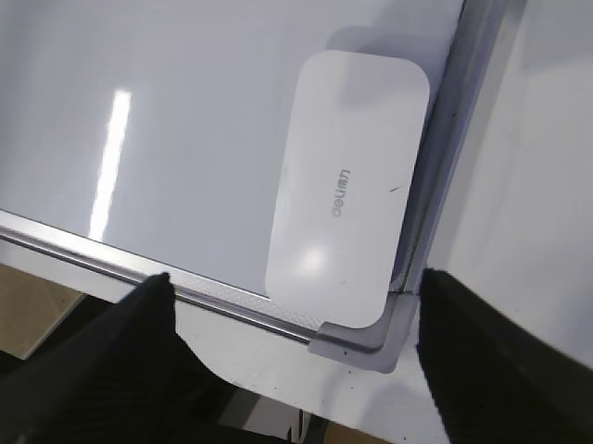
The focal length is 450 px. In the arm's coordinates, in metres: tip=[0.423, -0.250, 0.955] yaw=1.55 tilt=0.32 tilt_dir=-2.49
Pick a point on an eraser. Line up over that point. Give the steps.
Eraser: pixel (347, 190)
Going straight down, the gripper lands at: (333, 220)
Error right in the image ≈ 0.007 m
Error up in the image ≈ 0.015 m
Image right, in the arm's axes = (cos(yaw), sin(yaw)) = (cos(1.55), sin(1.55)) = (0.021, 1.000)
Image up, in the arm's axes = (-sin(yaw), cos(yaw)) = (-1.000, 0.021)
Move = error right × image right + error up × image up = 0.007 × (0.021, 1.000) + 0.015 × (-1.000, 0.021) = (-0.015, 0.007) m
New position = tip + move = (0.423, -0.250) + (-0.015, 0.007) = (0.408, -0.243) m
Length of the move = √((-0.015)² + 0.007²) = 0.017 m
Lined up before moving (within 0.02 m)? 0.017 < 0.02, so yes
